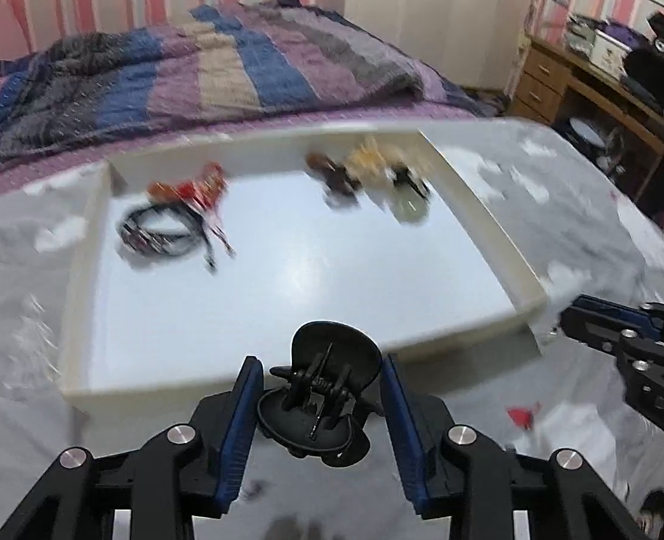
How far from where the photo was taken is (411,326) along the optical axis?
10.00 inches

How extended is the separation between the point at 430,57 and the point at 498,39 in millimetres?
650

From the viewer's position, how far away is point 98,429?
17.6 centimetres

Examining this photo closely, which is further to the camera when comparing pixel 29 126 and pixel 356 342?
pixel 29 126

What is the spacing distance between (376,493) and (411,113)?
1.102 meters

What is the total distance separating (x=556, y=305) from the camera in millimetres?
283

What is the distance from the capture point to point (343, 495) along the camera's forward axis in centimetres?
17.5

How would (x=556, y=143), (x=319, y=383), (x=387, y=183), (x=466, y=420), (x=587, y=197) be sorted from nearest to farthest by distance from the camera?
1. (x=319, y=383)
2. (x=466, y=420)
3. (x=387, y=183)
4. (x=587, y=197)
5. (x=556, y=143)

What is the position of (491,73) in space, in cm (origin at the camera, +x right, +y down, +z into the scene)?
(132.2, -161.0, 253.4)

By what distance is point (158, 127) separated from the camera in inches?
34.66

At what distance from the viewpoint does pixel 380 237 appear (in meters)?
0.309

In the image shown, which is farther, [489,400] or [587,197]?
[587,197]

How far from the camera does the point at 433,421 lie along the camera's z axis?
3.22 inches

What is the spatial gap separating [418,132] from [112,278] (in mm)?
332

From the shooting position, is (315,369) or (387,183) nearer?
(315,369)

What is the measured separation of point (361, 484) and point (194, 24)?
2.179m

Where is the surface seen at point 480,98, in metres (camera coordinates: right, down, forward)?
(1.230, -1.414, 2.649)

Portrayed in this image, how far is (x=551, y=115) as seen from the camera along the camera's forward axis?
1.869 metres

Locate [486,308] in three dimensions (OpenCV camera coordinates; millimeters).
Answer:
(122, 30, 272)

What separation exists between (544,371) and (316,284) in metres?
0.186

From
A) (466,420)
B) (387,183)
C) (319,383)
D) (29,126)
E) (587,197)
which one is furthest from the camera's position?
(29,126)

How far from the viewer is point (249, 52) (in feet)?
4.066

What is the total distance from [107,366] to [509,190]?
0.421 meters
